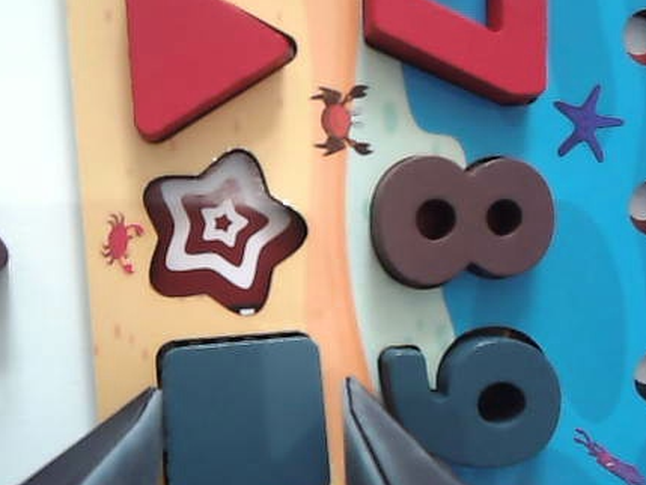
The cube @ column 246, row 420 lies at roughly 13.8 centimetres from the camera.
Of the two, pixel column 414, row 478 and pixel column 452, row 360, the farther is pixel column 452, row 360.
Relative to the camera, pixel column 130, row 449 sits at a depth of 9.5 centimetres.
The picture puts pixel column 26, row 148 at a depth of 13.9 centimetres.
In the real scene, the cube @ column 246, row 420 and pixel column 414, row 478 are separated by 6.3 centimetres, point to point.
From the look of it, pixel column 146, row 195 is 14.6 centimetres from the camera.
The distance from the camera to pixel column 17, row 246 is 13.9 centimetres.
The range from the camera to pixel column 158, row 115 is 13.6 centimetres.
